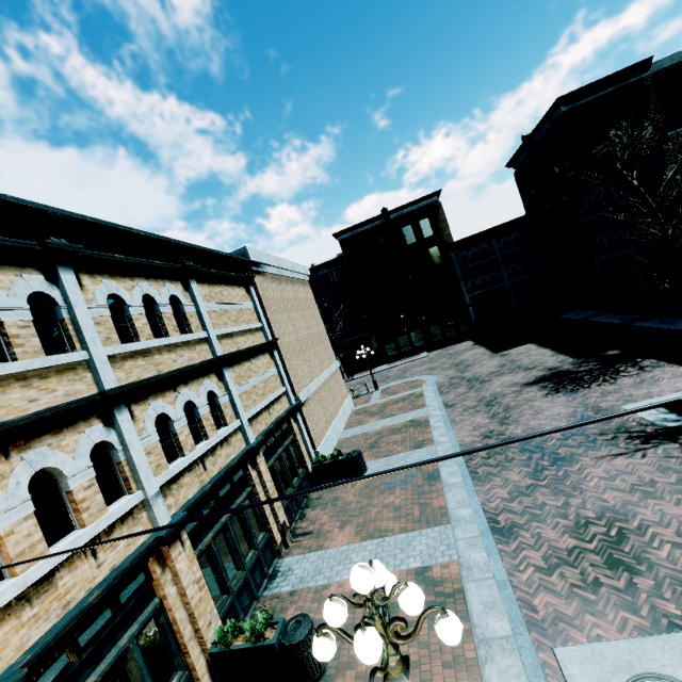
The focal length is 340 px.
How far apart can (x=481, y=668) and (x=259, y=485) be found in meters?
6.79

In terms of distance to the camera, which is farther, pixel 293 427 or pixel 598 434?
pixel 293 427

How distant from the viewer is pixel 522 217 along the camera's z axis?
3259 cm

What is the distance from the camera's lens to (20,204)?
18.7ft

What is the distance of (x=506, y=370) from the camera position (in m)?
20.7

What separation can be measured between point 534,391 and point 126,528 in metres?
16.3

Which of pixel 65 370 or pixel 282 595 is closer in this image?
pixel 65 370

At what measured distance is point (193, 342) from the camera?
9.49 metres

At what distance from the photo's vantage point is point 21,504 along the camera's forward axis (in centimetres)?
471

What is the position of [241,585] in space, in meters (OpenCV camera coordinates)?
(-2.47, 6.07, 8.47)

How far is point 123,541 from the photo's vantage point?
19.3 feet

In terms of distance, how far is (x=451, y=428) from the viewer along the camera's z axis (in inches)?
582

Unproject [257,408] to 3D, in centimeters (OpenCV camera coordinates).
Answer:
(-281, 227, 1146)

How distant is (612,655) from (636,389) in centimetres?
1085

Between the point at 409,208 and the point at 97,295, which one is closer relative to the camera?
the point at 97,295

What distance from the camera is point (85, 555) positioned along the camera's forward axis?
5266mm

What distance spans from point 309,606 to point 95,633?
4.42 m

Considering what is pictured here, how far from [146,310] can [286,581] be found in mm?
7879

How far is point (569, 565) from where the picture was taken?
6.82 meters

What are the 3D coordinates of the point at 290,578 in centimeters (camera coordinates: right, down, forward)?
(-135, 631, 908)

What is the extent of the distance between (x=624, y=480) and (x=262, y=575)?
32.0 feet

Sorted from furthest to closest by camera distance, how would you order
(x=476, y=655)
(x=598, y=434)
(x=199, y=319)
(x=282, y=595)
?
(x=598, y=434) → (x=199, y=319) → (x=282, y=595) → (x=476, y=655)

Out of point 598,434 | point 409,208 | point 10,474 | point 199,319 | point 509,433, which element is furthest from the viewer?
point 409,208
